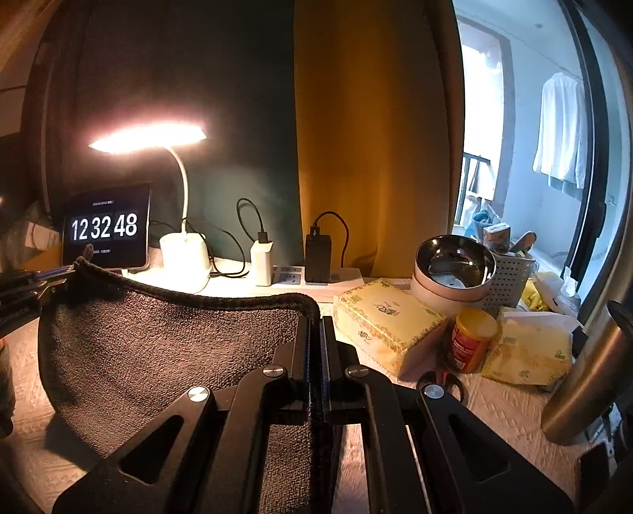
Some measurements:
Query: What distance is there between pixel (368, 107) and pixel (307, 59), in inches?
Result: approx. 5.1 inches
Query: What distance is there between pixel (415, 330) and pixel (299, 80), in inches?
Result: approx. 15.2 inches
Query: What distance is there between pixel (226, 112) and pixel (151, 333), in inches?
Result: approx. 13.6 inches
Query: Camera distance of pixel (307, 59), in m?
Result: approx. 0.287 meters
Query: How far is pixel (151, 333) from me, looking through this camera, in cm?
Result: approx. 15.1 centimeters
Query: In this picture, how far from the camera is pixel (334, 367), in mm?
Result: approx. 79 millimeters
